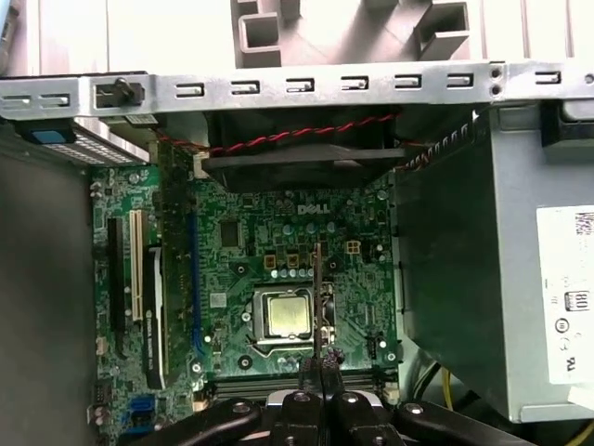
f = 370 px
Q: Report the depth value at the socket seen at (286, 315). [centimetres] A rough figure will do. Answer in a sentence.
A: The socket seen at (286, 315) sits about 29 cm away.
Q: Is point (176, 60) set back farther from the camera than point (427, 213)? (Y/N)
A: Y
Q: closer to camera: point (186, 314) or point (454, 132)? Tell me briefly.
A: Should be point (454, 132).
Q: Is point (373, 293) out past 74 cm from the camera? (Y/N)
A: N
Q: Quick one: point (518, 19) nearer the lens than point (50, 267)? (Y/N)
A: N
